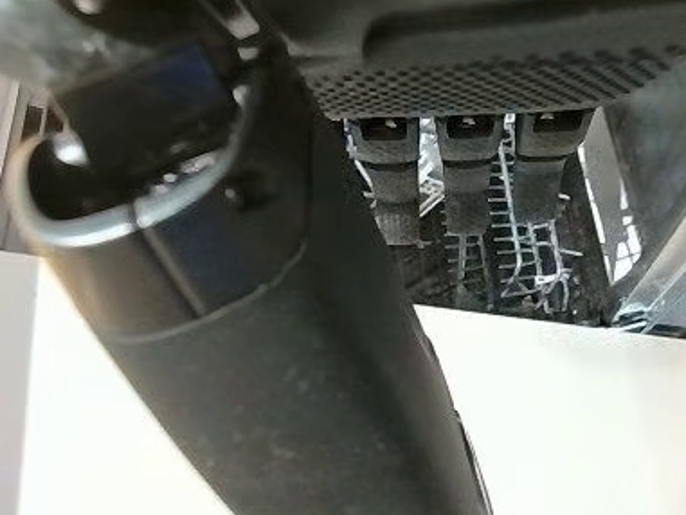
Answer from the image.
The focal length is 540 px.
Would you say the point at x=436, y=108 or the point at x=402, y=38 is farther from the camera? the point at x=436, y=108
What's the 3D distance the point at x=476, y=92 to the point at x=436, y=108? about 0.9 cm
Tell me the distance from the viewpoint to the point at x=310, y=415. about 6.3 cm
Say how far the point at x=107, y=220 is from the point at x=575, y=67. about 5.9 cm
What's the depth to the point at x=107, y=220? about 5.5 cm
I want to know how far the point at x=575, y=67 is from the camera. about 7.2 cm
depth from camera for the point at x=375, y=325 about 6.5 cm
